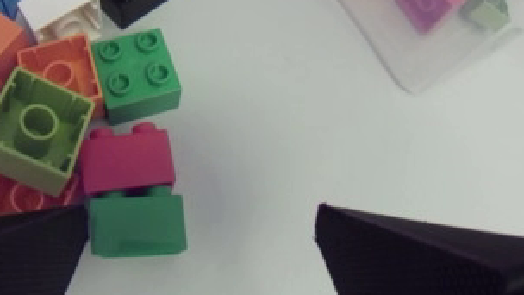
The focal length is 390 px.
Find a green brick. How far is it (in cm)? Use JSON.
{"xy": [140, 83], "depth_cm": 15.5}
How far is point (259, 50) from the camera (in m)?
0.194
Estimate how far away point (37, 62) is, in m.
0.155
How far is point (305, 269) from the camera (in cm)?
15.6
